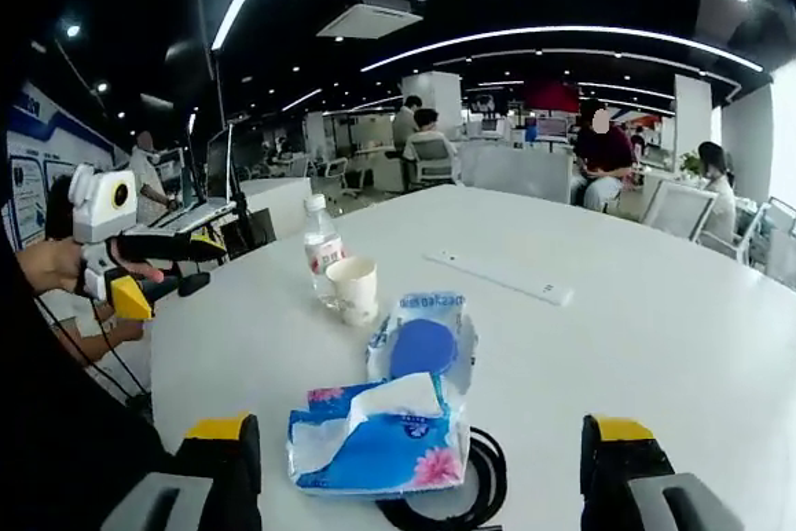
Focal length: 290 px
Q: How wide is the paper cup at pixel (x=354, y=299), for grasping purposes?
[a] 28 mm
[b] 40 mm
[c] 56 mm
[d] 79 mm
A: c
Q: Guess the length of the paper cup at pixel (x=354, y=299).
[a] 63 mm
[b] 99 mm
[c] 153 mm
A: b
